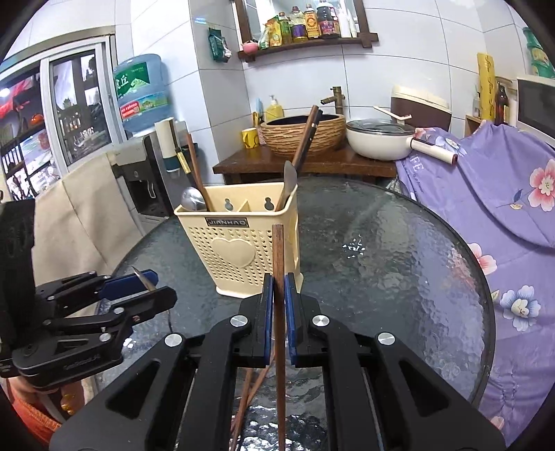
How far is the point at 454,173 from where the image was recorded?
499 mm

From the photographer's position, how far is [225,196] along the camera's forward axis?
0.288 m

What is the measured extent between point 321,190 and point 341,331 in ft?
1.726

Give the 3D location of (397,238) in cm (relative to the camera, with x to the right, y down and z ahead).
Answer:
(23.1, 2.8, 36.4)

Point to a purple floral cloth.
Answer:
[503,194]

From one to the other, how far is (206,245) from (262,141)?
3.272 feet

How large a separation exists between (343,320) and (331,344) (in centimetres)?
22.1

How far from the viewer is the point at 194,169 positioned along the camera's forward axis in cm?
27.9

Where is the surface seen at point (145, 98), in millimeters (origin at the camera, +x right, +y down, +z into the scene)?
(-595, -565, 706)

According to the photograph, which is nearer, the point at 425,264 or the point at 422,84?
the point at 425,264

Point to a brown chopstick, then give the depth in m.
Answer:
(278, 250), 0.117 m

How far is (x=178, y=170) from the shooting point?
2.850 ft

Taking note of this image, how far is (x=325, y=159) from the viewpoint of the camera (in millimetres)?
788

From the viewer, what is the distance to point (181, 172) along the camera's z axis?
960 mm

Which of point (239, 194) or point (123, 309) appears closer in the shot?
point (123, 309)

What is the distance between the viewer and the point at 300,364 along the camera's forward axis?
6.5 cm

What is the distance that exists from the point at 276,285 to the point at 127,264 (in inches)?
18.94

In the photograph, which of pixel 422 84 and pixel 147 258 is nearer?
pixel 147 258

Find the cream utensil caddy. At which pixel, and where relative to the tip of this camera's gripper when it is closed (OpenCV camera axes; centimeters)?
(239, 243), offset (-4.3, -1.4, 10.8)

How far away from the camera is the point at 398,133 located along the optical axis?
1.957ft
